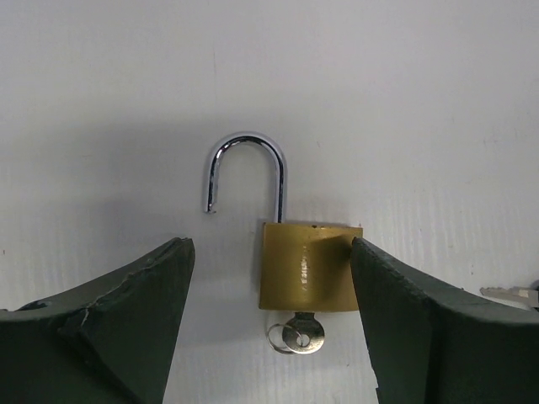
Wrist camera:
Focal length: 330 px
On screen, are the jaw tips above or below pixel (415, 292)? The jaw tips appear above pixel (415, 292) in the picture.
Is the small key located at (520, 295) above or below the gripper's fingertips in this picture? The small key located at (520, 295) appears below the gripper's fingertips in the picture.
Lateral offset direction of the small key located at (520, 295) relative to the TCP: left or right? The answer is right.
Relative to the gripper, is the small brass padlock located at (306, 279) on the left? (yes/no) No.
